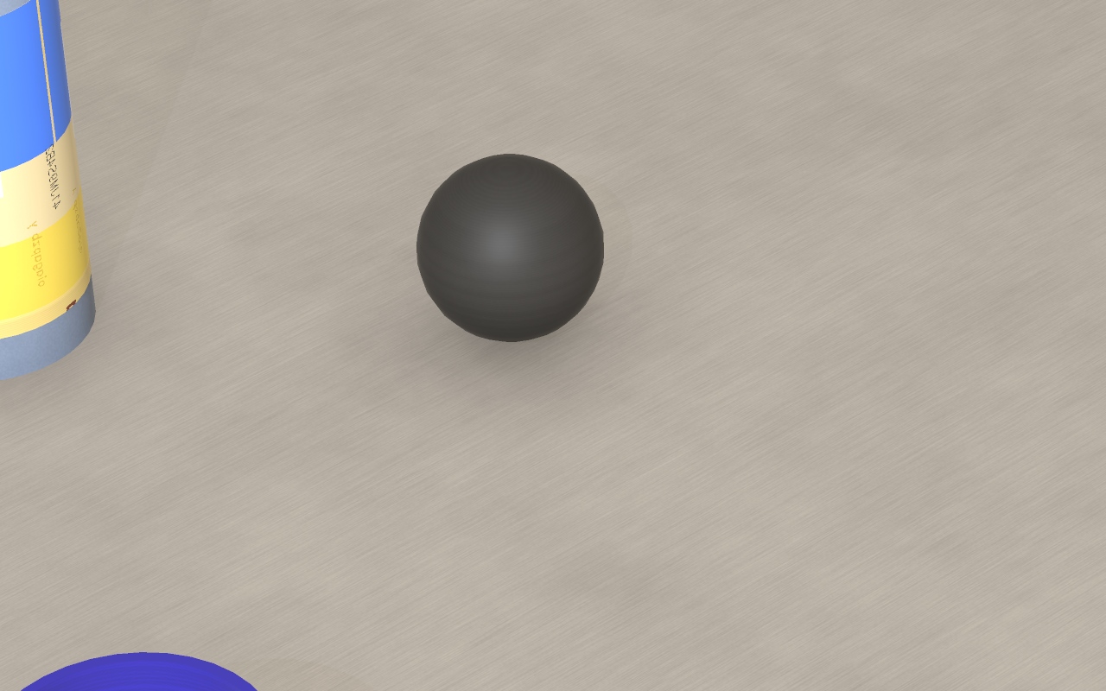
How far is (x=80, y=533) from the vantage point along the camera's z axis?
1.122 m

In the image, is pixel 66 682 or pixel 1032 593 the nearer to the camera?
pixel 66 682

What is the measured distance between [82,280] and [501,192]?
13.4 centimetres

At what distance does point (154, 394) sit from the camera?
3.860 feet

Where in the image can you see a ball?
[510,248]

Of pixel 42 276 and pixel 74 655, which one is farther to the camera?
pixel 42 276

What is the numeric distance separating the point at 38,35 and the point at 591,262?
0.176m

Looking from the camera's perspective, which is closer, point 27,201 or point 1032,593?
point 1032,593

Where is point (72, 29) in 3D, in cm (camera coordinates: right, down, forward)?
(-16.6, -10.9, 135.4)

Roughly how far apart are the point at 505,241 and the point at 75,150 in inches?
5.28

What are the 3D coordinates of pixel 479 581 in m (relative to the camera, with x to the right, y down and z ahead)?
(-0.021, 0.066, 1.098)

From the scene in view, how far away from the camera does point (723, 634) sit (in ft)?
3.529

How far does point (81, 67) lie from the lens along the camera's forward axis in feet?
4.374

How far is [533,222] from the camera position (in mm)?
1157

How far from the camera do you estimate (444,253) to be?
3.815 feet

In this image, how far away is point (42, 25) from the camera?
1.135 meters

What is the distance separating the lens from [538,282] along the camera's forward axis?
115.9 cm

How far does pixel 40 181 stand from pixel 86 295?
54 mm
